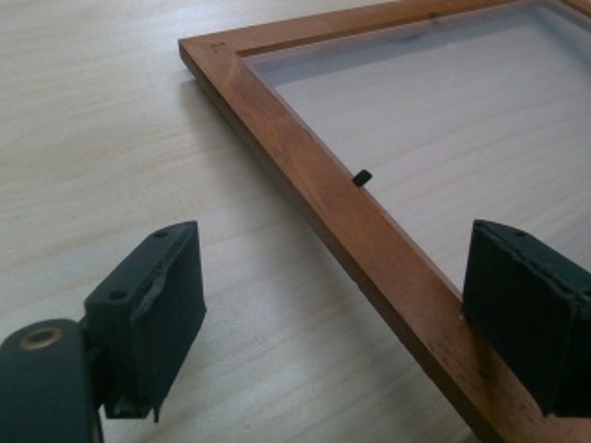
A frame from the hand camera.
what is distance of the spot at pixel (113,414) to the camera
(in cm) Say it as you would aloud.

seven centimetres

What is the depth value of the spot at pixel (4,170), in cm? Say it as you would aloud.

fourteen centimetres

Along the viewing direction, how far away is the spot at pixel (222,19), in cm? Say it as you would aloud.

twenty centimetres

